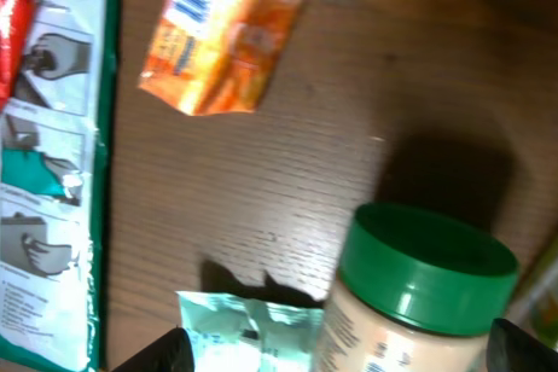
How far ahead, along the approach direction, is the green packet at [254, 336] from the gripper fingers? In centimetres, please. 8.2
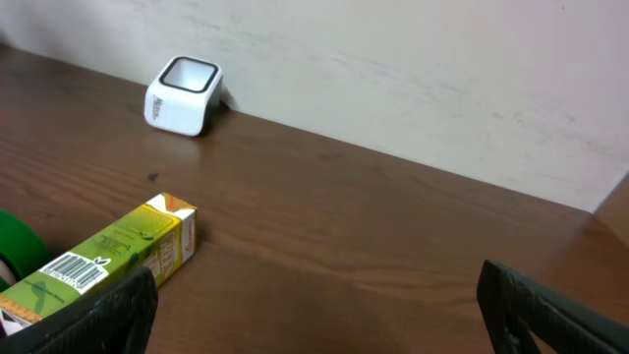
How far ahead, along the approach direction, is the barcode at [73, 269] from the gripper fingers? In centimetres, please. 7.9
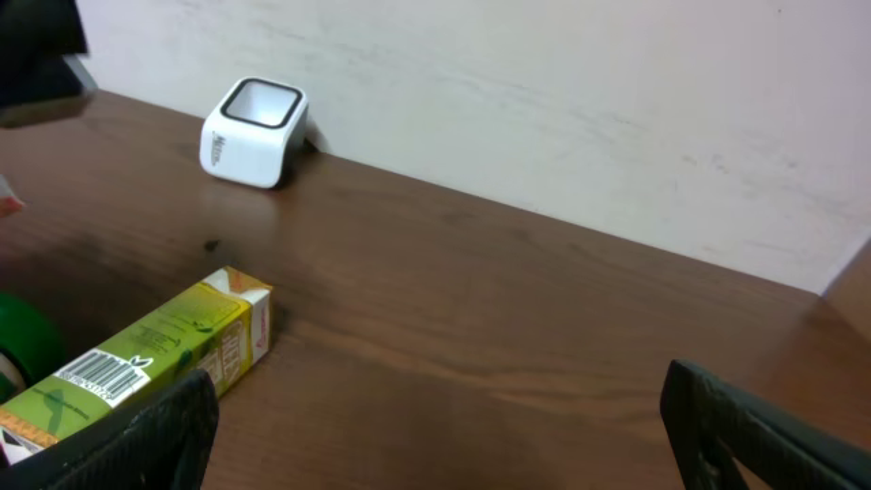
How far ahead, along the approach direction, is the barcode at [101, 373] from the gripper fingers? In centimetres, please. 7.9
